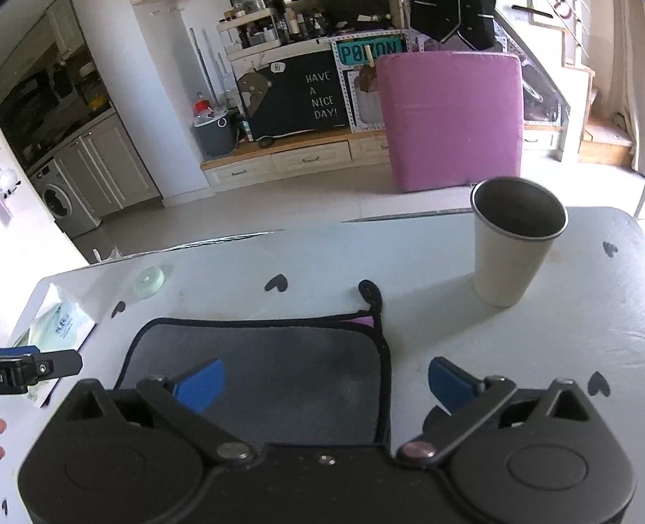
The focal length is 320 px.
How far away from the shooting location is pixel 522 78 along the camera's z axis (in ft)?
4.35

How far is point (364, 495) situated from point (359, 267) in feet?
1.02

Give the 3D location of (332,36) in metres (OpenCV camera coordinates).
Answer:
(0.045, -1.213, 1.377)

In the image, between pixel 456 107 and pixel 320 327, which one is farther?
pixel 456 107

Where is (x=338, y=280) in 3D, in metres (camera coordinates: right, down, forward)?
(0.017, 0.020, 0.343)

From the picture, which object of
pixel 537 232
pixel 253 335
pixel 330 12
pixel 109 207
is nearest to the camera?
pixel 537 232

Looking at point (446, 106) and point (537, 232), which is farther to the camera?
point (446, 106)

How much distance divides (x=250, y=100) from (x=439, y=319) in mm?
1881

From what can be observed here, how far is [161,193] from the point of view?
216.3cm

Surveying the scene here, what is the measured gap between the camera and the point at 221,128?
6.119ft

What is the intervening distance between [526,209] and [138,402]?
0.30 m

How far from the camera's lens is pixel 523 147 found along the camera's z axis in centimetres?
168.7

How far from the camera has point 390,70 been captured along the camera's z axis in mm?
1261

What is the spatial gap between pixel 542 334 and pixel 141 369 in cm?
41.9

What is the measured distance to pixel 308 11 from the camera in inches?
53.18

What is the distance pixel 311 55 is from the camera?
1481mm

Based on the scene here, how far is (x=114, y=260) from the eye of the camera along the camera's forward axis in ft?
1.62

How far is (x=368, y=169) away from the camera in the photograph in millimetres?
1902

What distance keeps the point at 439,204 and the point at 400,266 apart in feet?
4.47

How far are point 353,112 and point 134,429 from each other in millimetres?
1875

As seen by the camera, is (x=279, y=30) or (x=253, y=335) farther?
(x=279, y=30)

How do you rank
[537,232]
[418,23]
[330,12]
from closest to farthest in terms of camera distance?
[537,232]
[418,23]
[330,12]

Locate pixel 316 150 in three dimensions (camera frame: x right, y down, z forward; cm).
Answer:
(-3.5, -68.4, 185.6)
